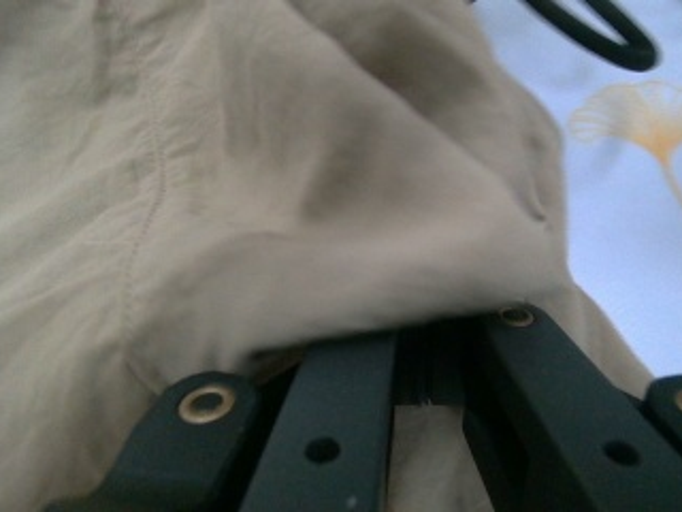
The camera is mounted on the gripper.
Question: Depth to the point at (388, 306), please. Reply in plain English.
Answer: Looking through the camera, the point at (388, 306) is about 3 in away.

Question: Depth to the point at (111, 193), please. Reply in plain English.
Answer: Looking through the camera, the point at (111, 193) is about 5 in away.

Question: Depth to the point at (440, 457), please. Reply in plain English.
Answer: Looking through the camera, the point at (440, 457) is about 3 in away.

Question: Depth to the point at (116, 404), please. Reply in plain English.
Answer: Looking through the camera, the point at (116, 404) is about 4 in away.

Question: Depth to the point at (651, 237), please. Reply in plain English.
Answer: Looking through the camera, the point at (651, 237) is about 5 in away.

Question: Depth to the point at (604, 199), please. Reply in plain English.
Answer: Looking through the camera, the point at (604, 199) is about 5 in away.

